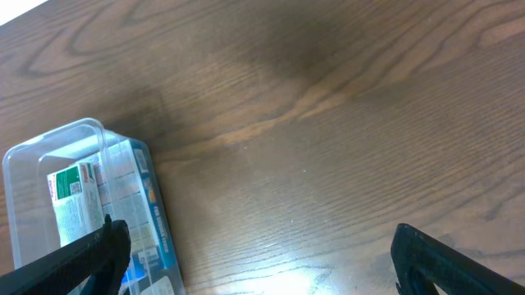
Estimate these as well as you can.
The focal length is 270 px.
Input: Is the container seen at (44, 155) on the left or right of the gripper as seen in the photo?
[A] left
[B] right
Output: A
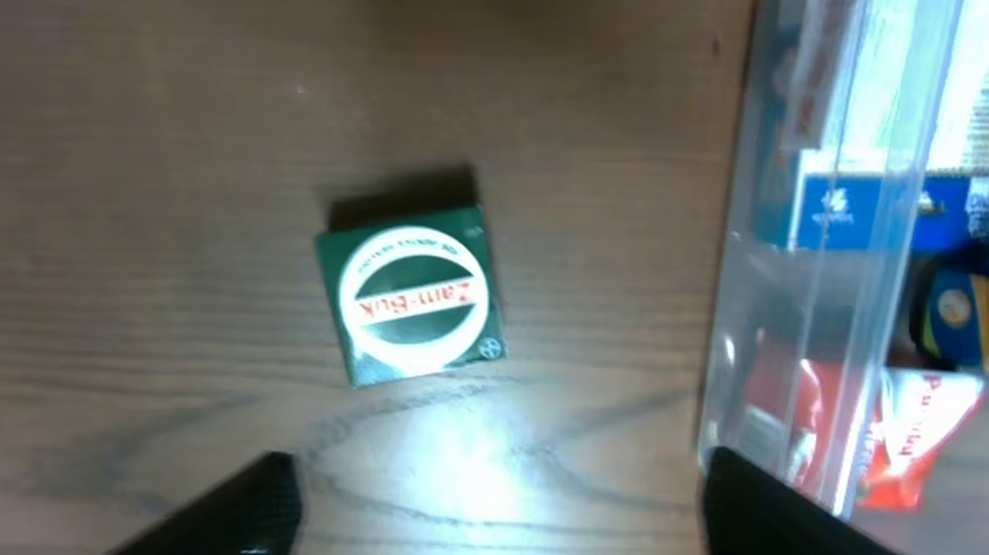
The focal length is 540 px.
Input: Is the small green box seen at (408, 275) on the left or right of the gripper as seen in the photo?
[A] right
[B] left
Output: B
